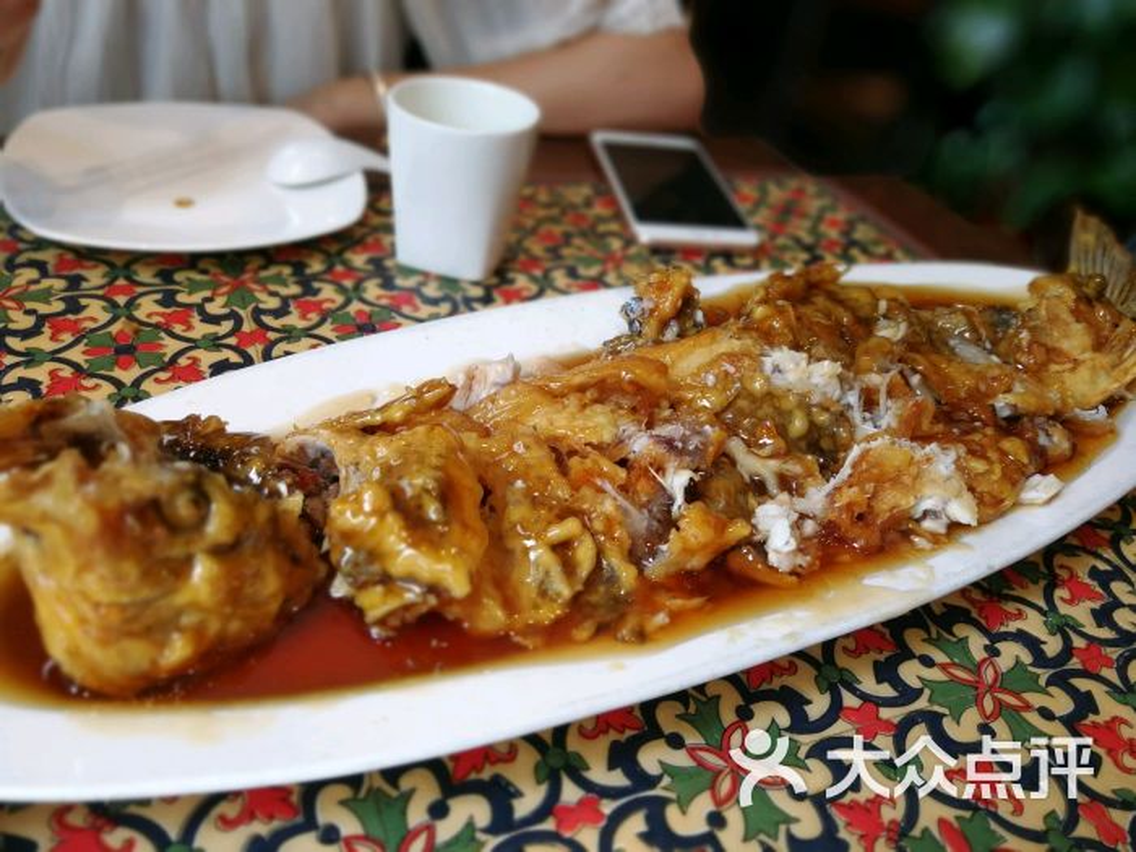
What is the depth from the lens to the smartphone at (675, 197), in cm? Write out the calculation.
Edges: (590, 135), (759, 242)
Actual span parallel to the image plane: about 11.9 cm
Span in the image = sqrt((759 - 590)^2 + (242 - 135)^2) = 200 px
Focal length: about 890 px
Distance = focal length * actual span / span in the image = 890 * 11.9 / 200 = 53.0 cm
